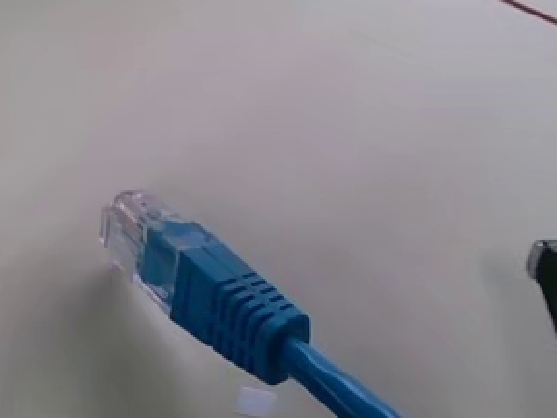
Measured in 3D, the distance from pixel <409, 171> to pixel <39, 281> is 7.1 cm.
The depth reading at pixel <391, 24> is 17.7 cm.
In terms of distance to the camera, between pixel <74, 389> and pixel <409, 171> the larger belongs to pixel <409, 171>.
